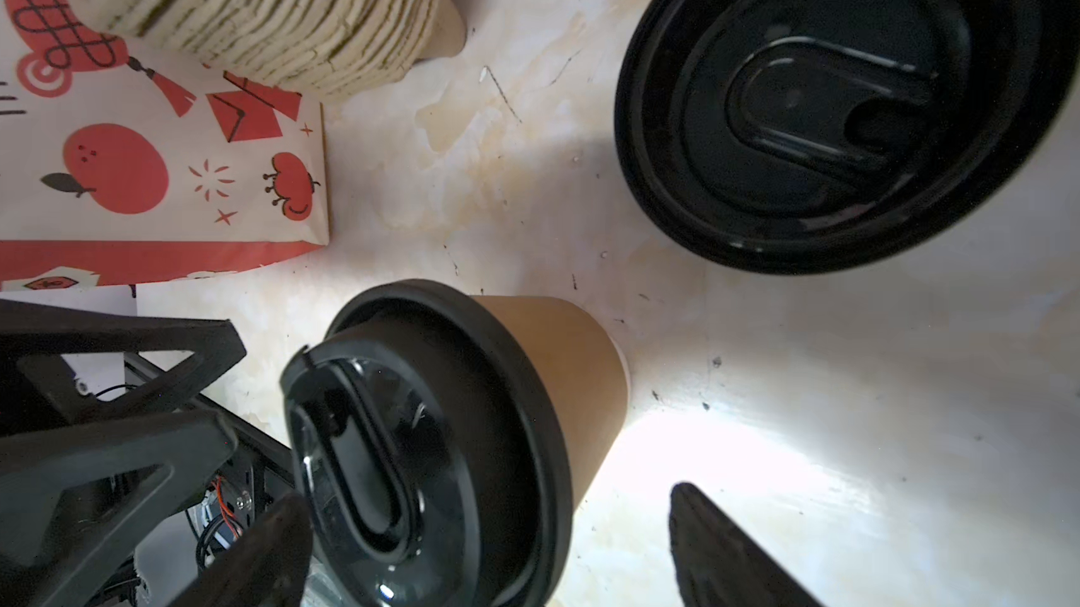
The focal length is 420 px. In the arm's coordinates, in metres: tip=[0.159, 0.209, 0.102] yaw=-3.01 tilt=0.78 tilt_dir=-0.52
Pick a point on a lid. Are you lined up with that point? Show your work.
Lid: pixel (847, 77)
Going straight down, the gripper lands at: (492, 514)
Error right in the image ≈ 0.061 m
Error up in the image ≈ 0.099 m
Image right, in the arm's axes = (cos(yaw), sin(yaw)) = (cos(-3.01), sin(-3.01)) = (-0.991, -0.131)
Image up, in the arm's axes = (-sin(yaw), cos(yaw)) = (0.131, -0.991)
Move = error right * image right + error up * image up = 0.061 * (-0.991, -0.131) + 0.099 * (0.131, -0.991) = (-0.047, -0.106) m
Goal = tip + move = (0.159, 0.209) + (-0.047, -0.106) = (0.112, 0.103) m
Length of the move = sqrt((-0.047)^2 + (-0.106)^2) = 0.116 m
Lined up (within 0.02 m)? 0.116 >= 0.02, so no
